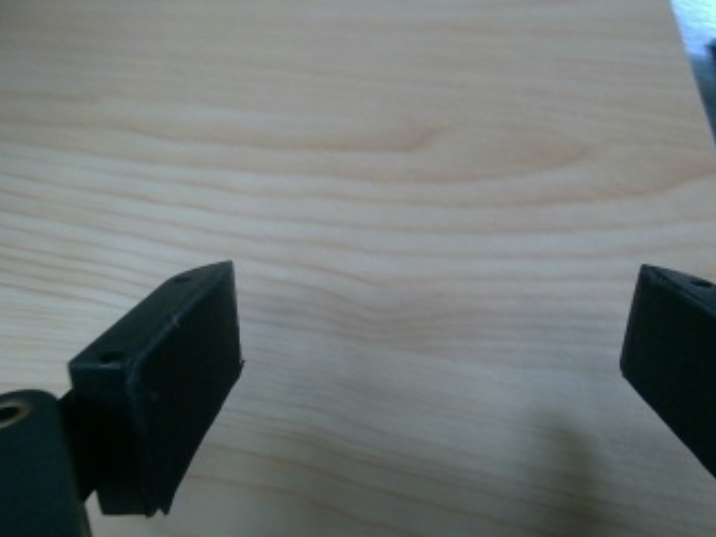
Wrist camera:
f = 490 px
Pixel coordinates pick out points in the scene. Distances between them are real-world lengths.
| Distance (the point at column 298, row 168, the point at column 374, row 222) | 3.5 cm |
| the point at column 441, row 479 camera distance | 10.7 cm |
| range to the point at column 318, row 110 | 17.9 cm |
